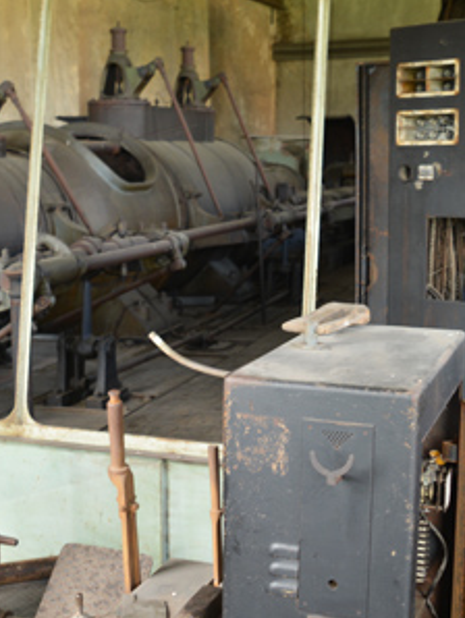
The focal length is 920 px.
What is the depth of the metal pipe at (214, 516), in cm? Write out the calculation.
Edge pixels: (213, 444), (219, 587)
Actual size ≈ 30.0 cm
Size in the image = √((219 − 213)² + (587 − 444)²) = 143 px
Depth = focal length × actual size / size in the image = 920 × 30.0 / 143 = 193.0 cm
